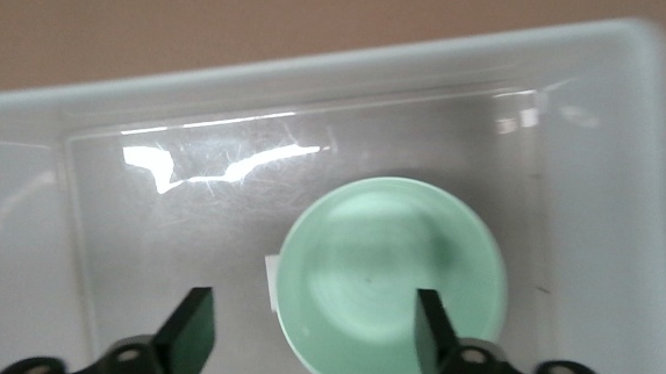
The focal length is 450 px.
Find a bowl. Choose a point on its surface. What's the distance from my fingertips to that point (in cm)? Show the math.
Where the fingertips would meet: at (313, 325), depth ≈ 16.4 cm
Bowl: at (389, 285), depth ≈ 28.0 cm
Forward = object depth − fingertip depth = 28.0 − 16.4 = 11.6 cm
Right of the fingertips ≈ 4.0 cm
Down from the fingertips ≈ 1.9 cm
Total distance = √(forward² + right² + down²) = √(11.6² + 4.0² + 1.9²) = 12.4 cm
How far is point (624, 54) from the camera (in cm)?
18.8
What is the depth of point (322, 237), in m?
0.279
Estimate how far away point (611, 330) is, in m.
0.229
